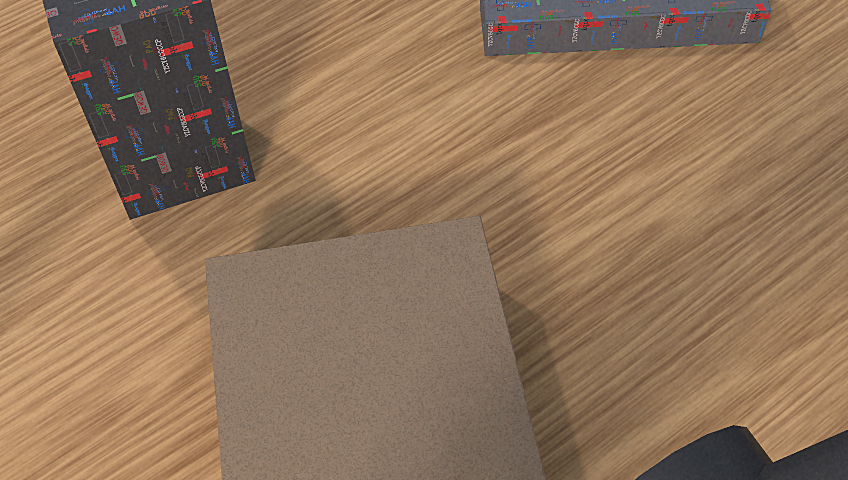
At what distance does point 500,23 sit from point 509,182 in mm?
117

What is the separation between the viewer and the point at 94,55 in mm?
596

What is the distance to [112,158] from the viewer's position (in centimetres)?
66.5

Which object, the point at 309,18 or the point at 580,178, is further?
the point at 309,18

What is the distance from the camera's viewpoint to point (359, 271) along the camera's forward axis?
61.4 centimetres

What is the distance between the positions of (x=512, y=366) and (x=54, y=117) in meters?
0.387

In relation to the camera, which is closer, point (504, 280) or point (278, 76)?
point (504, 280)

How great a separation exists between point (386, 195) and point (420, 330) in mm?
155

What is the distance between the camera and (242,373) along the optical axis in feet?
1.905

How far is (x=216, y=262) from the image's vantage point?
0.619 metres

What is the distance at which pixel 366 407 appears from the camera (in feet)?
1.865

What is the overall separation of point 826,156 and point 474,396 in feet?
1.057

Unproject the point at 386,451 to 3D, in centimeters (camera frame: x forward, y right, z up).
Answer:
(55.5, -1.9, -10.6)

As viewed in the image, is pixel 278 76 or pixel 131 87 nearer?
pixel 131 87

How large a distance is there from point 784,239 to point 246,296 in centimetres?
34.0

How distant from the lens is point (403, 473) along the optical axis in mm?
548

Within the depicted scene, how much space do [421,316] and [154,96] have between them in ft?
0.662

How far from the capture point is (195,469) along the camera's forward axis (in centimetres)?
62.2

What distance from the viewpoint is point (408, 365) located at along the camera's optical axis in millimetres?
581

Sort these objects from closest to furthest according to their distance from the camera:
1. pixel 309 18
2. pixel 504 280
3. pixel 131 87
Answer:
pixel 131 87
pixel 504 280
pixel 309 18

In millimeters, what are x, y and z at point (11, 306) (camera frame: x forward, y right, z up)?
(684, -255, -41)

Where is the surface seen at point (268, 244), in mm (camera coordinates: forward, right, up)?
(705, -99, -3)

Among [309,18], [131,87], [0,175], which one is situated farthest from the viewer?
[309,18]
